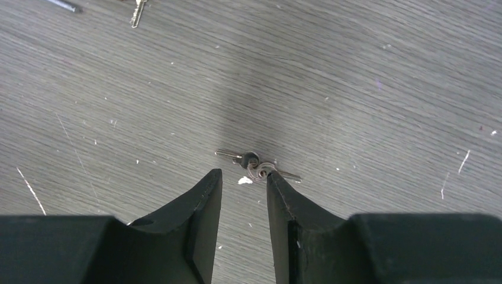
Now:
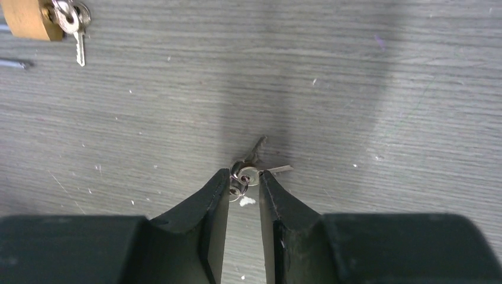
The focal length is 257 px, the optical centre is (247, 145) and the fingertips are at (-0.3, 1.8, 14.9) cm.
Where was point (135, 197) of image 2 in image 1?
[141, 158]
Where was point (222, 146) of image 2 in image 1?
[239, 130]
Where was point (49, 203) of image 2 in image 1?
[43, 145]
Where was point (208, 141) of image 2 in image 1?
[228, 123]
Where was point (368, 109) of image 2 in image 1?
[358, 129]
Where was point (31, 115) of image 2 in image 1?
[58, 56]
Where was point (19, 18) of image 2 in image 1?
out of view
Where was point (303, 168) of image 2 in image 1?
[298, 163]
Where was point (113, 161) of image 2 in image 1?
[132, 119]
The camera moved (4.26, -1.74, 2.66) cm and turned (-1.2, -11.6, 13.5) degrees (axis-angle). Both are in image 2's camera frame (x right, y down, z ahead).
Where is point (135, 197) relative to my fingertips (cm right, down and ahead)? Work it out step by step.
Same point in image 1: (141, 158)
Lens distortion: small
Corrected for the turn = (141, 158) rotated by (1.2, 11.6, -13.5) degrees = (202, 169)
Parallax in x = 202 - 135 = 67 px
Pixels from centre = 202 - 247 = -45 px
Depth = (focal length * move right - pixels from centre * move ahead) / parallax = (257 * 4.26 - (-45) * 2.66) / 67 = (1094.82 - (-119.7)) / 67 = 1214.52 / 67 = 18.1 cm
Right of the camera = (x - centre x) * depth / focal length = (135 - 247) * 18.1 / 257 = -7.9 cm
Down from the camera = (y - centre y) * depth / focal length = (197 - 145) * 18.1 / 257 = 3.7 cm
From the fingertips = (right, down, depth) - fingertips = (-7.9, 3.7, 18.1) - (-0.3, 1.8, 14.9) = (-7.6, 1.9, 3.2) cm
Between the fingers? no
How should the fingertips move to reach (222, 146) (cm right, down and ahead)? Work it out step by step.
Same point in image 1: (239, 130)
Lens distortion: small
Corrected for the turn = (239, 130) rotated by (1.2, 11.6, -13.5) degrees = (287, 121)
Parallax in x = 287 - 222 = 65 px
Pixels from centre = 287 - 247 = 40 px
Depth = (focal length * move right - pixels from centre * move ahead) / parallax = (257 * 4.26 - 40 * 2.66) / 65 = (1094.82 - 106.4) / 65 = 988.42 / 65 = 15.2 cm
Right of the camera = (x - centre x) * depth / focal length = (222 - 247) * 15.2 / 257 = -1.5 cm
Down from the camera = (y - centre y) * depth / focal length = (146 - 145) * 15.2 / 257 = 0.1 cm
From the fingertips = (right, down, depth) - fingertips = (-1.5, 0.1, 15.2) - (-0.3, 1.8, 14.9) = (-1.2, -1.7, 0.3) cm
Between the fingers? maybe
